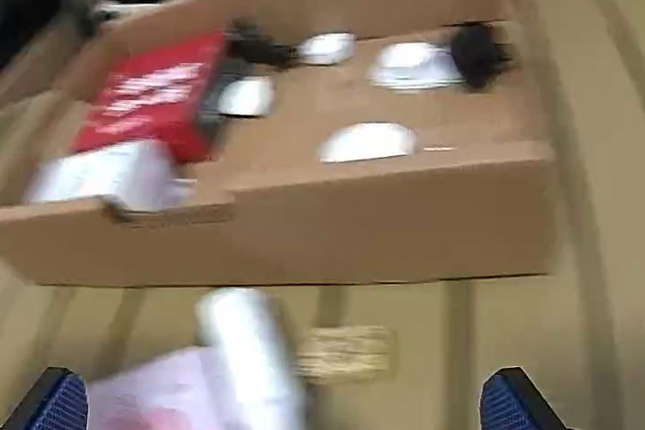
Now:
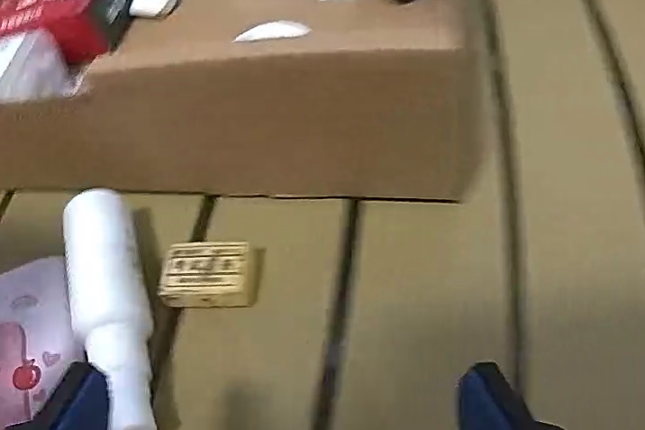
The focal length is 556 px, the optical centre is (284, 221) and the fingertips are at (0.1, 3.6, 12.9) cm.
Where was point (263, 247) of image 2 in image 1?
[396, 329]
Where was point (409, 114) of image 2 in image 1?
[504, 209]
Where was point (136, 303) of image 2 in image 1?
[293, 386]
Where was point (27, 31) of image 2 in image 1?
[138, 138]
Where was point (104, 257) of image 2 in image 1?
[257, 348]
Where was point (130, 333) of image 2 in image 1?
[291, 413]
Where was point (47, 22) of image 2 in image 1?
[155, 129]
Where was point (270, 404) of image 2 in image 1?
out of view
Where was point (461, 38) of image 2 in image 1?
[541, 146]
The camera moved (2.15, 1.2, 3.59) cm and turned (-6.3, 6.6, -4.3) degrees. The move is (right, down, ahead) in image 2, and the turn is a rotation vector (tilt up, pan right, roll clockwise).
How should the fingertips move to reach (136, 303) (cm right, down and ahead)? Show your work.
In image 1: (293, 386)
Lens distortion: small
Without the rotation = (293, 386) rotated by (6.3, -6.6, 4.3) degrees = (219, 320)
Shift in x = 219 − 136 = 83 px
Pixels from centre = 219 − 284 = -65 px
Depth = (focal length × move right − pixels from centre × move ahead) / shift = (556 × 2.15 − (-65) × 3.59) / 83 = (1195.4 − (-233.35)) / 83 = 1428.75 / 83 = 17.2 cm
Right of the camera = (x − centre x) × depth / focal length = (136 − 284) × 17.2 / 556 = -4.6 cm
Down from the camera = (y − centre y) × depth / focal length = (303 − 221) × 17.2 / 556 = 2.5 cm
From the fingertips = (right, down, depth) − fingertips = (-4.6, 2.5, 17.2) − (0.1, 3.6, 12.9) = (-4.7, -1.1, 4.3) cm
Between the fingers? no
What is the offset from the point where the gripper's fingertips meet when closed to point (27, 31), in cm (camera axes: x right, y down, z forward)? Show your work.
In image 1: (138, 138)
Lens distortion: too large to triangulate
Depth ≈ 28.7 cm
Right of the camera ≈ -15.1 cm
Down from the camera ≈ -11.1 cm
From the fingertips = (right, down, depth) − fingertips = (-15.1, -11.1, 28.7) − (0.1, 3.6, 12.9) = (-15.2, -14.7, 15.8) cm
Between the fingers? no
